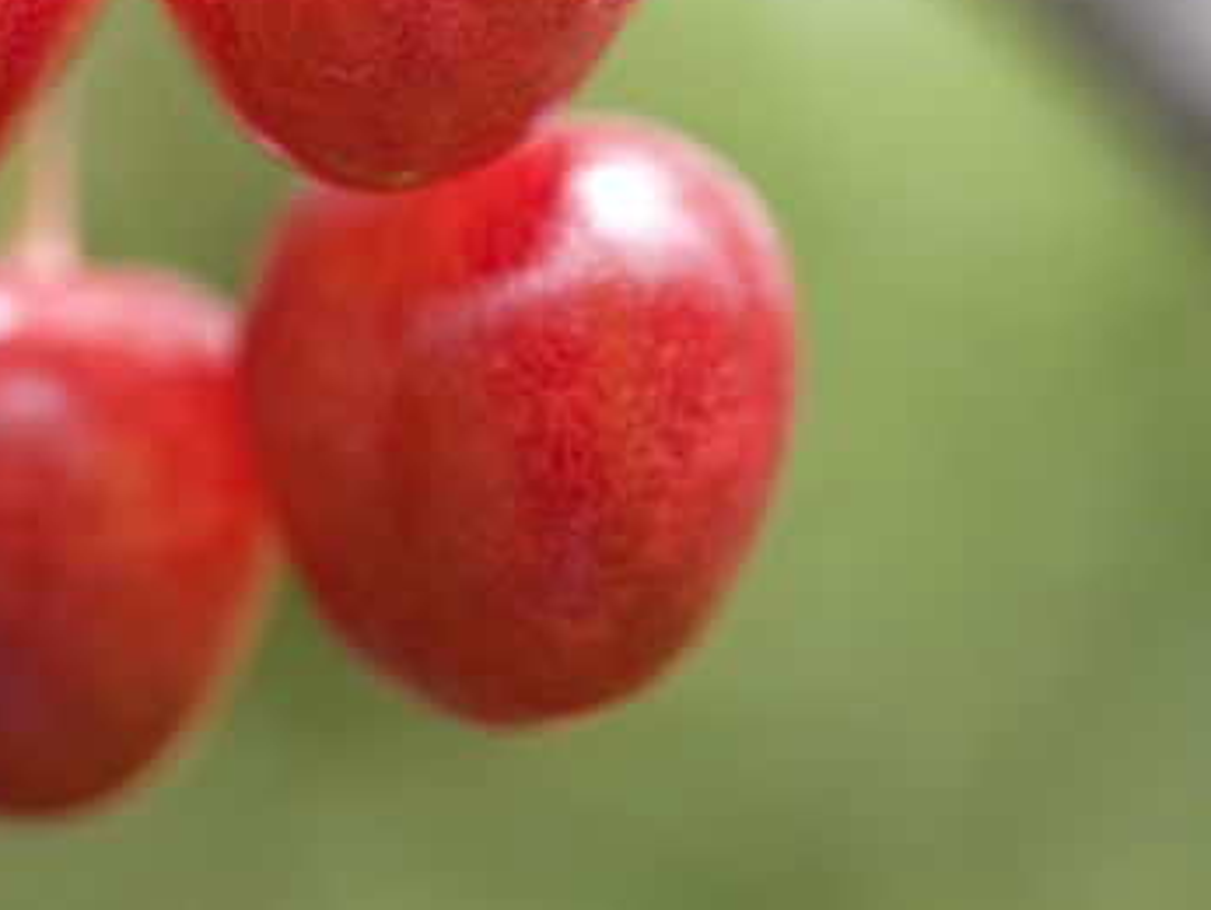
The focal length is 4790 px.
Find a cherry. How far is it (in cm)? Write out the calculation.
Location: (523, 414)
Endpoints: (411, 680), (649, 127)
Apparent size = √((649 - 411)² + (680 - 127)²) = 602 px
Actual size ≈ 2.2 cm
Depth = focal length · actual size / apparent size = 4790 · 2.2 / 602 = 17.5 cm
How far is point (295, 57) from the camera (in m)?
0.16
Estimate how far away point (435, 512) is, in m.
0.17
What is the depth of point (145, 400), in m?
0.19
